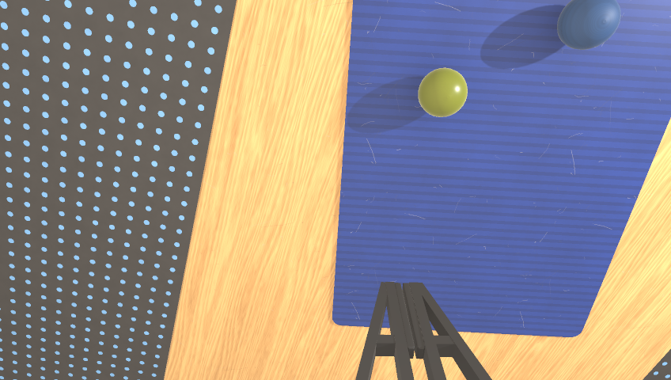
[INFO] the ball near (442, 92) observed depth: 311 mm
[INFO] estimated 3D distance, the ball near (442, 92) to the spot at (581, 176): 187 mm
[INFO] viewer distance to the spot at (581, 176): 383 mm
[INFO] the spot at (43, 24) camera distance: 1110 mm
